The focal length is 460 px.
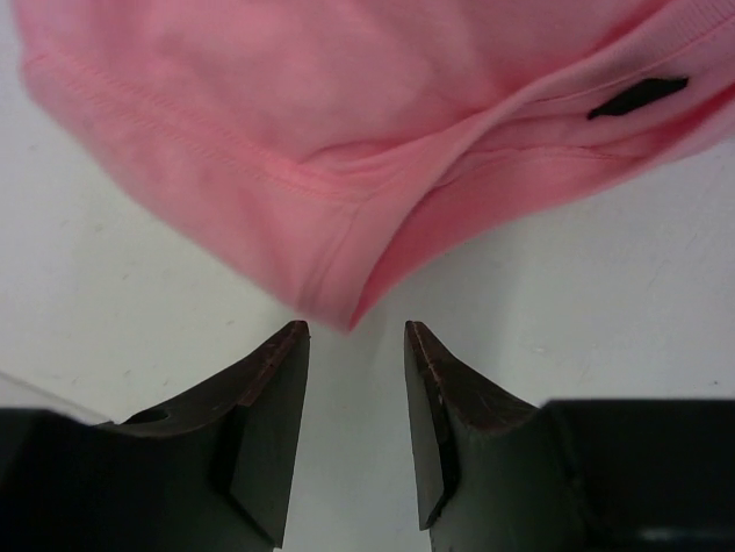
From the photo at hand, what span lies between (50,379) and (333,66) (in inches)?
7.45

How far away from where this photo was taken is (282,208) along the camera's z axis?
0.156 metres

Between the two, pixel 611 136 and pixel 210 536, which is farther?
pixel 611 136

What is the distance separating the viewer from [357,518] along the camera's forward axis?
0.208m

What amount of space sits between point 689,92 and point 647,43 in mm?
23

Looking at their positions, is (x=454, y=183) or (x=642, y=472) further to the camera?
(x=454, y=183)

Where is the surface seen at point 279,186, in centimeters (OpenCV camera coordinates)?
(-3.0, -3.0, 15.5)

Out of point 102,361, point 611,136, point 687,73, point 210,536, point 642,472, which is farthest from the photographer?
point 102,361

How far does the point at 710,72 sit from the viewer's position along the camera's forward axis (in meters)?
0.113

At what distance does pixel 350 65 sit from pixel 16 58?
130mm

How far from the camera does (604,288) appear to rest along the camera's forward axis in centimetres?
16.3

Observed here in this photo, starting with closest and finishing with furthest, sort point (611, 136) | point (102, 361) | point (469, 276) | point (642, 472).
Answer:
point (642, 472) → point (611, 136) → point (469, 276) → point (102, 361)

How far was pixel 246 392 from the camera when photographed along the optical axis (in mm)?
88

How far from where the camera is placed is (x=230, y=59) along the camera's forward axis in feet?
0.431

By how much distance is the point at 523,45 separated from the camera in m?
0.114

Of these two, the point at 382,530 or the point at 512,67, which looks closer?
the point at 512,67

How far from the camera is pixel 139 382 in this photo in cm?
20.1

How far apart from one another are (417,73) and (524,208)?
5.7 centimetres

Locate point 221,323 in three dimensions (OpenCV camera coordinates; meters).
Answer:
(-0.060, 0.020, 0.187)

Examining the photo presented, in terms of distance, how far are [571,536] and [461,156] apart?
130 millimetres

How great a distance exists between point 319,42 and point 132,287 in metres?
0.125

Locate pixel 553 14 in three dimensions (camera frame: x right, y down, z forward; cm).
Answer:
(4.4, -6.2, 10.7)

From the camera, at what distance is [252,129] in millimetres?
145
